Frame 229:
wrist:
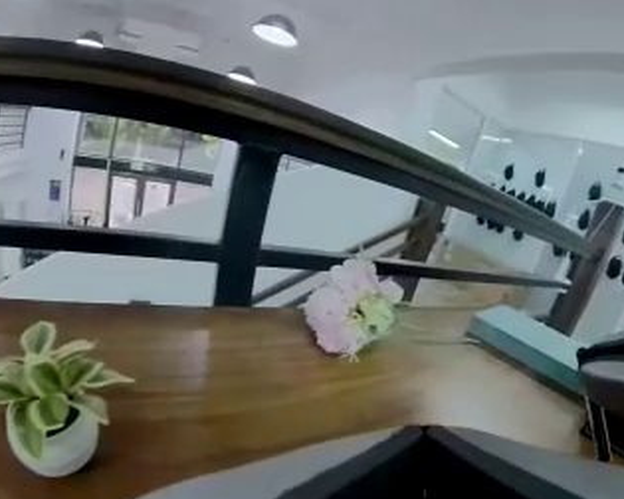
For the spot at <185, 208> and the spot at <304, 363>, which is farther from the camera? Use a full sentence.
Of the spot at <185, 208> and the spot at <304, 363>, the one sitting further away is the spot at <185, 208>.
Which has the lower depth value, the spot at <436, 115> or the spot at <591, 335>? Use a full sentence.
In the depth comparison of the spot at <436, 115> and the spot at <591, 335>, the closer one is the spot at <591, 335>.
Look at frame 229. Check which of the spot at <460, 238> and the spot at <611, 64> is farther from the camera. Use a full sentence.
Between the spot at <460, 238> and the spot at <611, 64>, the more distant from the lens is the spot at <460, 238>.
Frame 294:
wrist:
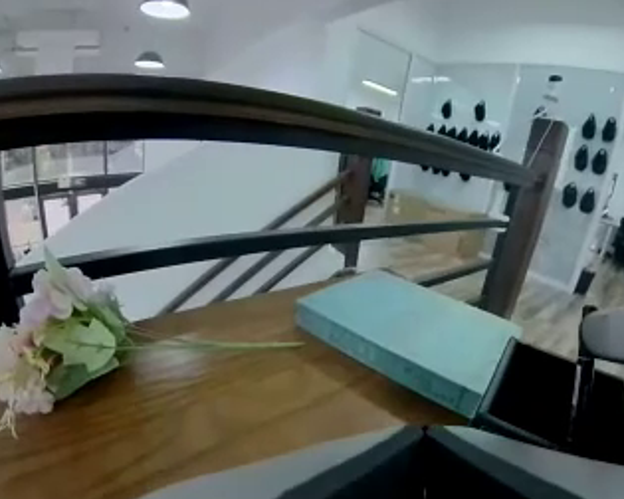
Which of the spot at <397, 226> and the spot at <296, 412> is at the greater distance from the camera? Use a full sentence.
Of the spot at <397, 226> and the spot at <296, 412>, the one farther from the camera is the spot at <397, 226>.
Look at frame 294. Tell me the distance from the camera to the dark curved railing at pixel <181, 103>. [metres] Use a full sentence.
The estimated depth of the dark curved railing at pixel <181, 103> from the camera is 0.38 m.
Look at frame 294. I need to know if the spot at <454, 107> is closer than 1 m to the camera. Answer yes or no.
no
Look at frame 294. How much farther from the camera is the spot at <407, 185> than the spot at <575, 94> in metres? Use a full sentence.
Compared with the spot at <575, 94>, the spot at <407, 185> is farther from the lens by 1.71 m.
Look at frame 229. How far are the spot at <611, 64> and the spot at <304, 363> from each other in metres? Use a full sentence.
The straight-line distance between the spot at <611, 64> and the spot at <304, 363> is 2.24 m.
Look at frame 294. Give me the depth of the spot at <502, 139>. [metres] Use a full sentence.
The depth of the spot at <502, 139> is 2.86 m.
